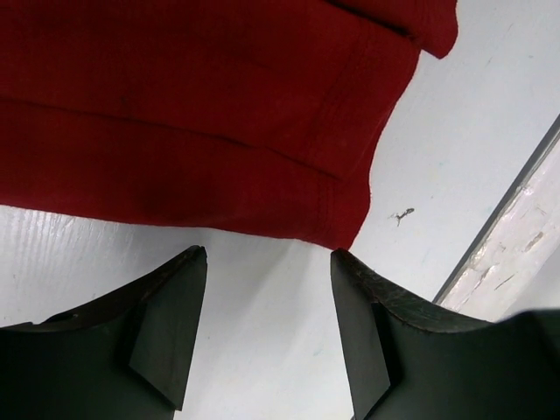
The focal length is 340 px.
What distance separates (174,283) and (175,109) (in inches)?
2.27

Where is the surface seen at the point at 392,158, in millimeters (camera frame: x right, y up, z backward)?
(55, 28, -171)

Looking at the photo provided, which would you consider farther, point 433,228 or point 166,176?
point 433,228

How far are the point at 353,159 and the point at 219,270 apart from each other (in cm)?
8.0

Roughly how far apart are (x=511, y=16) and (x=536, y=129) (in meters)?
0.074

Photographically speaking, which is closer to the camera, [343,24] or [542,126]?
[343,24]

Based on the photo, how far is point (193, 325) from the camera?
4.93 inches

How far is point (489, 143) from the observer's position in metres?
0.191

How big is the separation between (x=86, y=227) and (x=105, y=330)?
81mm

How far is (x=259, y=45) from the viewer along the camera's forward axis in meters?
0.112

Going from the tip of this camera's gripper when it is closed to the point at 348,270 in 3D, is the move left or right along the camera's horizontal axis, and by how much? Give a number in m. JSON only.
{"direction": "right", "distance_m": 0.027}

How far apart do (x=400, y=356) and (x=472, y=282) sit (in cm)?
21.8

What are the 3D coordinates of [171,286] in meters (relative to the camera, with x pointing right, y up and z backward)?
(-0.033, -0.021, -0.102)

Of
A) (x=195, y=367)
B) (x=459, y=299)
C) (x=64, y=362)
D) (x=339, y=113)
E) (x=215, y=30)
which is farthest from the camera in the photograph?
(x=459, y=299)

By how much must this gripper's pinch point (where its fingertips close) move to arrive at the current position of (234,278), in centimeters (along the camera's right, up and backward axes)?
(-1.8, -1.5, -1.9)

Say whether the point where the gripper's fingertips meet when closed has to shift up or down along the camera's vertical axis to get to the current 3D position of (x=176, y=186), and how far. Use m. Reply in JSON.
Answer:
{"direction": "up", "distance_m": 0.027}

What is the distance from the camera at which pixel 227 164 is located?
5.14 inches

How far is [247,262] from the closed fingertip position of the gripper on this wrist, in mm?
22

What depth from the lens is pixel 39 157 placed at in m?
0.108

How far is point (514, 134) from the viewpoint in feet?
0.637

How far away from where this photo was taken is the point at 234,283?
17.0 centimetres

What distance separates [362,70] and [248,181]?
5.8 cm

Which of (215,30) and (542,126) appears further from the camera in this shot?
(542,126)

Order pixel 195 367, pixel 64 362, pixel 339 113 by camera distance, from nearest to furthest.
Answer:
1. pixel 64 362
2. pixel 339 113
3. pixel 195 367

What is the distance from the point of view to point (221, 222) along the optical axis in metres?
0.139

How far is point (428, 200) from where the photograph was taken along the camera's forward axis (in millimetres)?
194

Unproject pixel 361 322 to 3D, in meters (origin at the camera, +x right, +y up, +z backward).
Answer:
(0.021, -0.029, -0.091)
